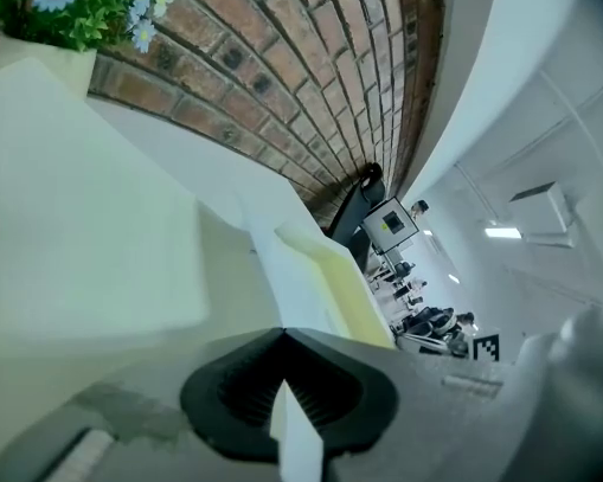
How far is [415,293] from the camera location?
3.90 meters

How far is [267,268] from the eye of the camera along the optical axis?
0.23m

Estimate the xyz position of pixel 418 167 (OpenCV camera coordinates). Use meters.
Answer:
(0.871, -0.528, 1.156)

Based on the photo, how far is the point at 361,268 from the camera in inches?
49.75

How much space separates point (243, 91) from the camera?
0.26 meters

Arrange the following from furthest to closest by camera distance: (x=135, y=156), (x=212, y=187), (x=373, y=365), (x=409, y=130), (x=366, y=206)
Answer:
(x=366, y=206) → (x=409, y=130) → (x=212, y=187) → (x=135, y=156) → (x=373, y=365)

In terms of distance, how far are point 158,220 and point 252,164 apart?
34.1 cm

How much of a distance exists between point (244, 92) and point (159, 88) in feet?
0.49

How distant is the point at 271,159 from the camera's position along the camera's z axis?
1.558 ft

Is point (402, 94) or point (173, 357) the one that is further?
point (402, 94)

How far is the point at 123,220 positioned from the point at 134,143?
0.12m

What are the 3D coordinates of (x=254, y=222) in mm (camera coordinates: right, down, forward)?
(-73, -29, 267)

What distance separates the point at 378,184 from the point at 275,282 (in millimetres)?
877

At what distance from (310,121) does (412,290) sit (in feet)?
15.20

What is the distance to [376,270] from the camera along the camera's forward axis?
1653 millimetres

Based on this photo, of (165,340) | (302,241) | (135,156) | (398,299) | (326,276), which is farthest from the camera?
(398,299)

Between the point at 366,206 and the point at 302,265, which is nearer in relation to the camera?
the point at 302,265

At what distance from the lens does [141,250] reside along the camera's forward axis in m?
0.11

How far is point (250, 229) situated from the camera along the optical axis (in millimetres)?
250

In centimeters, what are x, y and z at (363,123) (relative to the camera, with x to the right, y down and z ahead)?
(22.5, -40.8, 55.1)

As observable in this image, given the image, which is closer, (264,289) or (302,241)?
(264,289)

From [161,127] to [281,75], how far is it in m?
0.24

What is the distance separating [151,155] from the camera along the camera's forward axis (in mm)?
159
